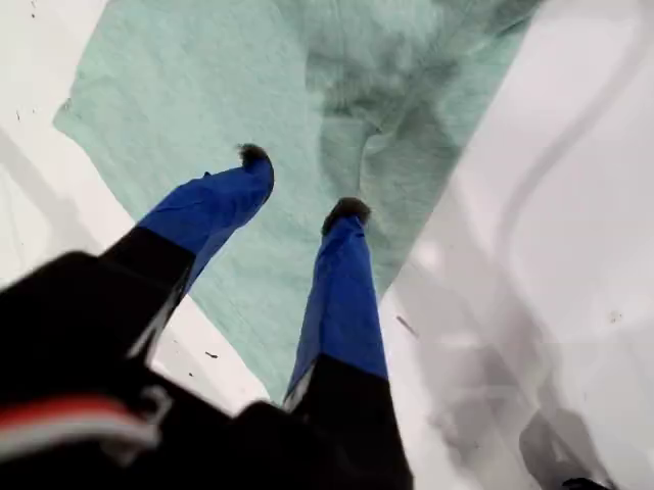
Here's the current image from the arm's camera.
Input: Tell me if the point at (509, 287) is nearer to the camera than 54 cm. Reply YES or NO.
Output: YES
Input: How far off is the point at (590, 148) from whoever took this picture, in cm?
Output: Estimated at 20.2 cm.
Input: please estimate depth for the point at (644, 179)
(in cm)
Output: 19.7 cm from the camera.
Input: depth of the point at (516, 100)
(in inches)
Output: Depth: 8.3 in.
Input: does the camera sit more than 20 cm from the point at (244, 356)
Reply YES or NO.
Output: YES
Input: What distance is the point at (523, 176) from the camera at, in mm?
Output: Close to 219 mm.
